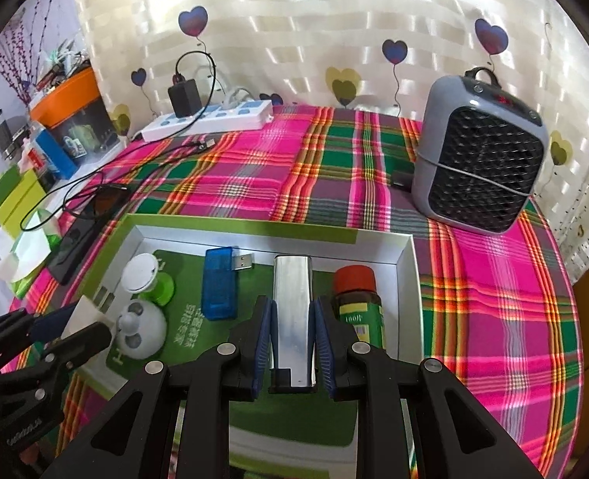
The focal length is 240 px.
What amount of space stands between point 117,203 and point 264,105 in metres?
0.266

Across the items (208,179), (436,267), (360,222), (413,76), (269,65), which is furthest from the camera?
(269,65)

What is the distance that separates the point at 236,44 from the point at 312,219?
1.157 ft

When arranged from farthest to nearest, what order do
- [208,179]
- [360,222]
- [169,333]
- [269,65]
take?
[269,65], [208,179], [360,222], [169,333]

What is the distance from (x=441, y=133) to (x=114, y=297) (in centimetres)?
29.7

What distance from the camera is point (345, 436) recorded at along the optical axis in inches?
3.94

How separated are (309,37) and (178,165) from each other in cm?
28.9

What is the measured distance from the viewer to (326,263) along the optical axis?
0.569 ft

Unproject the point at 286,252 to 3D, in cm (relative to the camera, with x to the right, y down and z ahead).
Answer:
(-0.6, 0.9, 17.8)

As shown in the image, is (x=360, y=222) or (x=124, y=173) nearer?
(x=360, y=222)

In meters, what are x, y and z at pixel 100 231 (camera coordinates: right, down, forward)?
(-0.240, -0.011, 0.223)

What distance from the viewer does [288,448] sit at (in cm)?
9.8

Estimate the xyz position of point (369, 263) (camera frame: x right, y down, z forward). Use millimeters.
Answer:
(55, 18, 170)

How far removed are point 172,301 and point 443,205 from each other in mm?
230

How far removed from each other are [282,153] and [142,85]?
410mm

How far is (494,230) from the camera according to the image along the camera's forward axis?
0.523ft

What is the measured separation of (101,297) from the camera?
15.2 centimetres

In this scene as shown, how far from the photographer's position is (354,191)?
217mm

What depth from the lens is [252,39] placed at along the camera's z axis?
0.958ft

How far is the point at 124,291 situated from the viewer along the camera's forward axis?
0.555 feet

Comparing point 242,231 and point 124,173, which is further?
point 124,173

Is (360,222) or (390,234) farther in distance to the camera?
(360,222)

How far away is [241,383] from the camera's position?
0.213 feet
